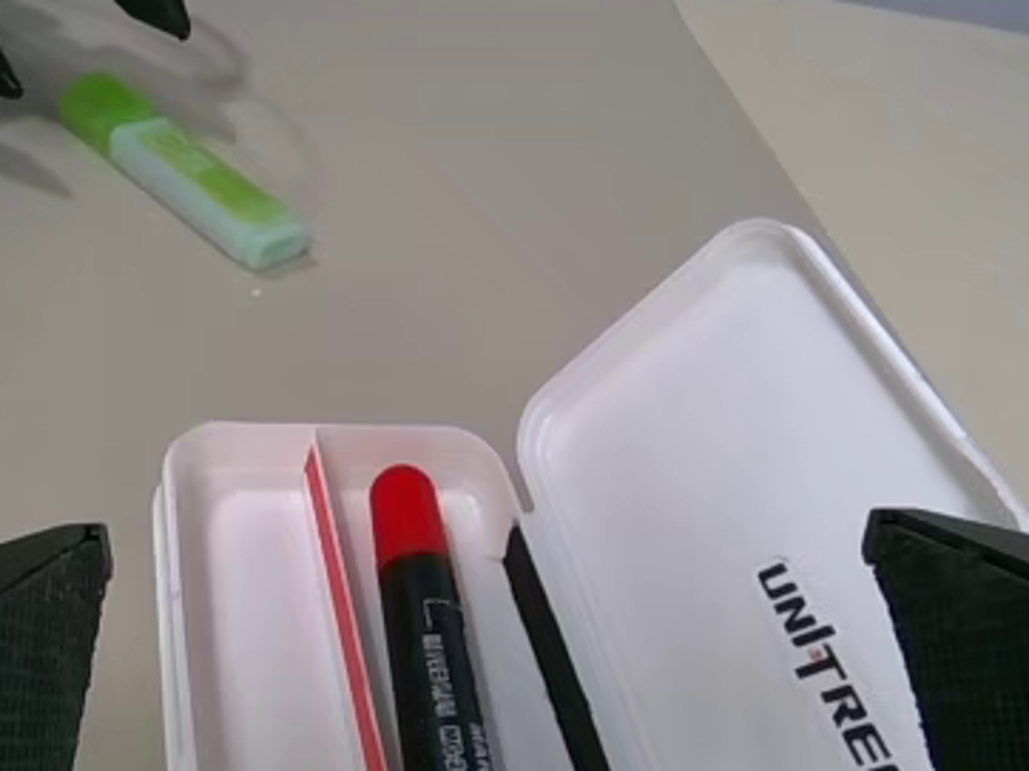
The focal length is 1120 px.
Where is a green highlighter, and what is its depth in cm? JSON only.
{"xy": [112, 115], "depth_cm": 38.8}
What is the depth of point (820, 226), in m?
0.474
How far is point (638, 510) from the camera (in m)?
0.250
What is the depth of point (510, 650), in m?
0.268
